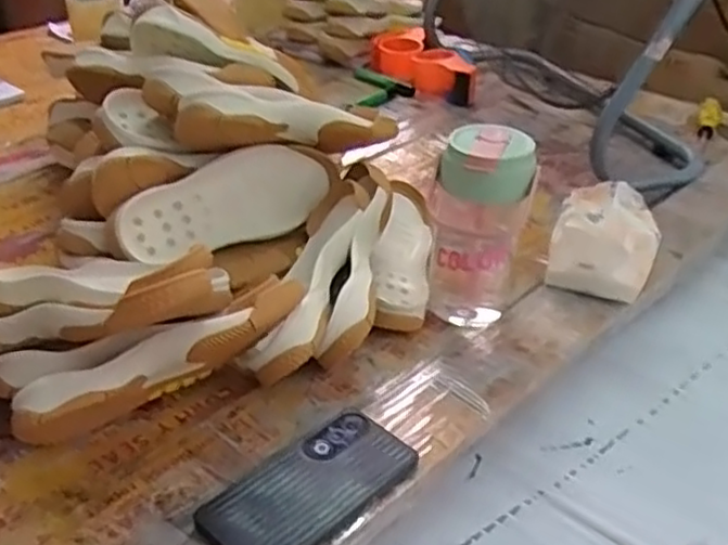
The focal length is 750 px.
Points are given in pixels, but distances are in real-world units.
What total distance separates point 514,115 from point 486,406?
2.361 ft

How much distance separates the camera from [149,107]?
81.4 cm

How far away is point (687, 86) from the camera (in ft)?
6.517

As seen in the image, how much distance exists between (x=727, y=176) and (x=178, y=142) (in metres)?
0.723

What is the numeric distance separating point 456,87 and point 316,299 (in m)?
0.727

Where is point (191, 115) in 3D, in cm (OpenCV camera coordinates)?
(-16.9, -15.2, 74.1)

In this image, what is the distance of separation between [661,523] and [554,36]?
177.1 centimetres

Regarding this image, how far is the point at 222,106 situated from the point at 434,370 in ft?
1.057

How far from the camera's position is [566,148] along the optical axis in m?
1.146

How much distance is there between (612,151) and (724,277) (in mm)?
253

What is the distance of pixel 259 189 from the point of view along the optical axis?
0.801 metres

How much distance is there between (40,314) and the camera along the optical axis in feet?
1.862

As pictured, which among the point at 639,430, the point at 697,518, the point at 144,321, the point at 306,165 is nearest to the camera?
the point at 144,321

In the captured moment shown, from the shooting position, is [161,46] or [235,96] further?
[161,46]

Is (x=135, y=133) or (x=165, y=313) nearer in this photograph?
(x=165, y=313)

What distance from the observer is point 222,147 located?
2.486ft

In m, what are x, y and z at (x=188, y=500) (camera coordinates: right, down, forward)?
(-0.136, 0.175, 0.560)

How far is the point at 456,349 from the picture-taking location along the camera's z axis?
71.6cm

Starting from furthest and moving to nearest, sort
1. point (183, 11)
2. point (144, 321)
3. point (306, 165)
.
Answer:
1. point (183, 11)
2. point (306, 165)
3. point (144, 321)

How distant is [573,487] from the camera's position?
25.76 inches

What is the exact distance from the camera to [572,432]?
70.9cm

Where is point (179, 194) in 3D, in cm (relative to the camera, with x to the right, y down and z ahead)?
(-18.5, -7.7, 75.5)

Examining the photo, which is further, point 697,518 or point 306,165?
point 306,165
